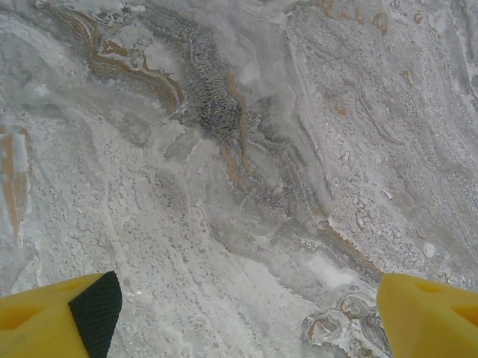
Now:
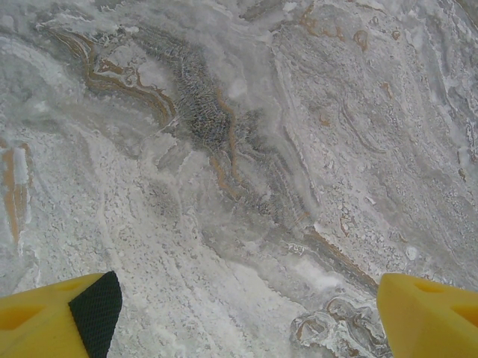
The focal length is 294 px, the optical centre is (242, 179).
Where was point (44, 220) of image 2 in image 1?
[45, 210]
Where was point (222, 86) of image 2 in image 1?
[234, 70]
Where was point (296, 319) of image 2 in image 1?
[307, 317]
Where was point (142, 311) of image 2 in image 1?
[147, 307]
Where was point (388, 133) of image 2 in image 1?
[407, 124]
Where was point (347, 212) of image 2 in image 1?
[363, 207]
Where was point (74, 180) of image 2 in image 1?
[76, 168]
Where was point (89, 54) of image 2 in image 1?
[93, 35]
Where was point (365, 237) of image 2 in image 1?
[381, 233]
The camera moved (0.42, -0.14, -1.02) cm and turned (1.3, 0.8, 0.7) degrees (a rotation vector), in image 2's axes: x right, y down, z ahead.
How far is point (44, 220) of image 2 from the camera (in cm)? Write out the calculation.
Match in image 1: (45, 210)
Lens distortion: small
With the camera's turn undone = (45, 210) rotated by (-1.3, -0.8, -0.7) degrees = (39, 220)
Parallax in x = 39 - 44 = -5 px, too small to triangulate
Estimated depth ~ 15.8 cm
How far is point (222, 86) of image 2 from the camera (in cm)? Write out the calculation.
Match in image 1: (234, 70)
Lens distortion: small
With the camera's turn undone = (234, 70) rotated by (-1.3, -0.8, -0.7) degrees = (229, 78)
Parallax in y = 78 - 86 = -8 px, too small to triangulate
Estimated depth ~ 19.1 cm
